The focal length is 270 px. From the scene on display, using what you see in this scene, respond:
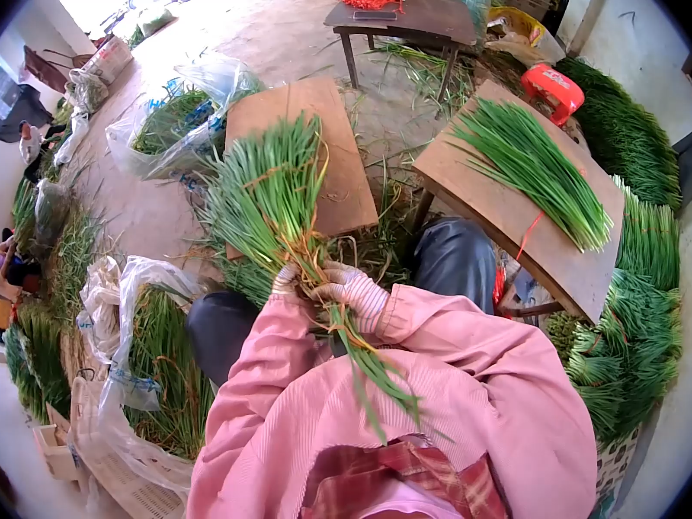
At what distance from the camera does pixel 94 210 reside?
48.76 inches

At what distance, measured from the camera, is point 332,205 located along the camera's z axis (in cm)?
57.5

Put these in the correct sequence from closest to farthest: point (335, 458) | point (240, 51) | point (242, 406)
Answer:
1. point (335, 458)
2. point (242, 406)
3. point (240, 51)

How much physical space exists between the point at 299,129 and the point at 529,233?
61.4cm

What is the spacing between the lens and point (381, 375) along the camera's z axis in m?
0.29

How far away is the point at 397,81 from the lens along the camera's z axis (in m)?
1.16

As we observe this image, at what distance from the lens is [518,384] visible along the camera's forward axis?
0.721ft

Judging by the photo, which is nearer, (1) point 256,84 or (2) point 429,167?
(2) point 429,167

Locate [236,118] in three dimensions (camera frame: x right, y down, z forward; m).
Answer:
(-0.334, -0.434, 0.682)

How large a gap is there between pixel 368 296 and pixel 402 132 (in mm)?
906

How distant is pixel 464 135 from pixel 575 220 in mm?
333

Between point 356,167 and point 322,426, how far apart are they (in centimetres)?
54.9

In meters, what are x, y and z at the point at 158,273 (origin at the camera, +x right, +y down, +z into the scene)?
(-0.498, 0.035, 0.576)

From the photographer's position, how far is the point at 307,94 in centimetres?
70.1

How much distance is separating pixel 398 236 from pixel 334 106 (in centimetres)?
48.3

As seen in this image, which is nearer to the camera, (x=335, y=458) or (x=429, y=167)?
(x=335, y=458)

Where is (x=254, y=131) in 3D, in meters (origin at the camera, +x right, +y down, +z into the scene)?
(-0.243, -0.345, 0.621)

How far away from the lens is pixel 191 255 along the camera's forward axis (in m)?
1.00

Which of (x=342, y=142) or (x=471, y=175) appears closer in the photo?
(x=471, y=175)

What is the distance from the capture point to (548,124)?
20.18 inches

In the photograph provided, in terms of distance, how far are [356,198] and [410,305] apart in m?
0.29

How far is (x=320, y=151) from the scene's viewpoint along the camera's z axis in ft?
1.95

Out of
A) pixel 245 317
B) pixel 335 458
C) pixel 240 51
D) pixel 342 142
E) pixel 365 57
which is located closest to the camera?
pixel 335 458
